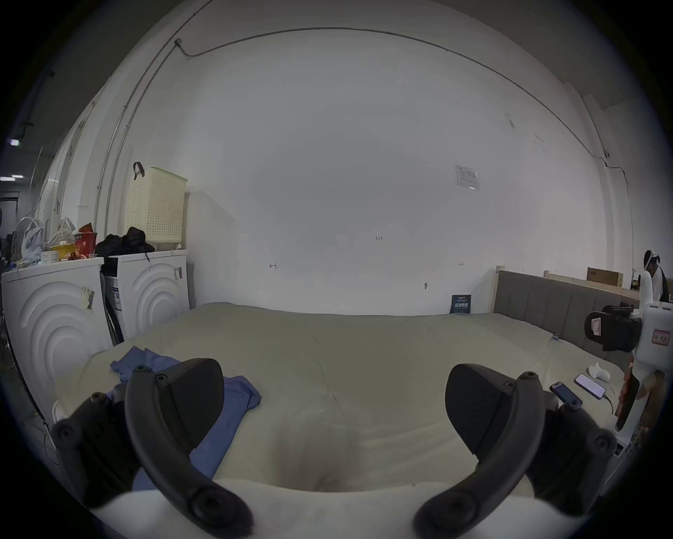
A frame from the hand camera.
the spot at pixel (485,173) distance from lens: 113.7 cm
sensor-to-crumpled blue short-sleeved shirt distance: 35.5 cm
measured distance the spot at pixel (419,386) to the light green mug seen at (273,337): No light green mug visible
